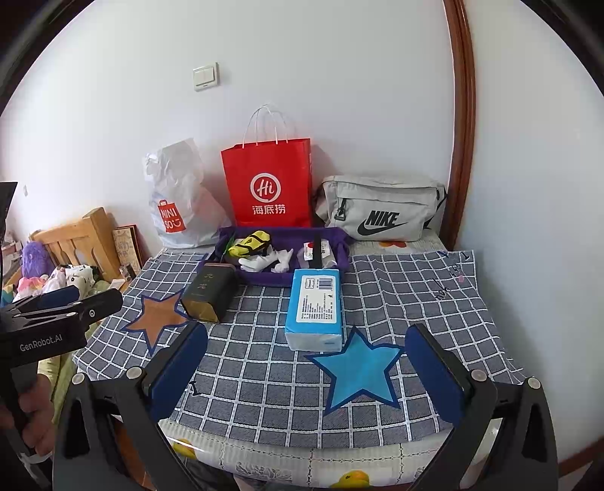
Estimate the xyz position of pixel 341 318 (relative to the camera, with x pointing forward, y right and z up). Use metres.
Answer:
(0.363, 0.055, -0.099)

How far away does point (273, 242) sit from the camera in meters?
0.655

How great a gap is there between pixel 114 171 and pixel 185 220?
556 millimetres

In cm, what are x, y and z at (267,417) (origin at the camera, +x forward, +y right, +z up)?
(27.6, -5.7, -23.3)

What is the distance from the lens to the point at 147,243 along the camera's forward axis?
879 mm

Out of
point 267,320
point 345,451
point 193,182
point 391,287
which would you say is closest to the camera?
point 345,451

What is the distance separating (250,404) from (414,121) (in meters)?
0.819

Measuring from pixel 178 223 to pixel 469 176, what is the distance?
0.908 meters

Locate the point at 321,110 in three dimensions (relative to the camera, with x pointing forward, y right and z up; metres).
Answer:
(0.586, 0.043, 0.432)

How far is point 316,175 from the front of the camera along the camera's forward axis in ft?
2.308

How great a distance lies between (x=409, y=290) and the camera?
0.478 metres

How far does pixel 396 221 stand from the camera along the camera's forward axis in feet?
1.983

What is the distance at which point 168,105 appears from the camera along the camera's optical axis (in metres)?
0.561

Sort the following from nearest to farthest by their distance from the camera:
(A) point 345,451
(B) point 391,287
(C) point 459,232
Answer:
(A) point 345,451
(B) point 391,287
(C) point 459,232

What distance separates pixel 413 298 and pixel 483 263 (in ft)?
1.086

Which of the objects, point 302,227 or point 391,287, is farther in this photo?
point 302,227

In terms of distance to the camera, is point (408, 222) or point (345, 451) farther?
point (408, 222)

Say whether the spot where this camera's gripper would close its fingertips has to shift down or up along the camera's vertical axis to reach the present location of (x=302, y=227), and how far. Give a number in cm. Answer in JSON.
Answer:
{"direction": "up", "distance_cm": 11.9}

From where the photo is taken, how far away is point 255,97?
0.565 meters

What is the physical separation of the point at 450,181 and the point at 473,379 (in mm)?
805

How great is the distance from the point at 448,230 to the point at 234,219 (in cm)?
75.7

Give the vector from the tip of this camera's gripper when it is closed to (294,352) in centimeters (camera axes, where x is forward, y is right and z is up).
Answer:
(24.6, -2.3, -12.6)

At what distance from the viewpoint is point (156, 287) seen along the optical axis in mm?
519

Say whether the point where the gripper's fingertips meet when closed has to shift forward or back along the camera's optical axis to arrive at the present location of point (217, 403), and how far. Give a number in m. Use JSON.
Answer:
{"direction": "forward", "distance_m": 0.161}

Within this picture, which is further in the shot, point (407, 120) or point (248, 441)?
point (407, 120)

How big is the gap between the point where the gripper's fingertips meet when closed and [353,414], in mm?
244

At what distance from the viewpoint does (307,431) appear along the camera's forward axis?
256 millimetres
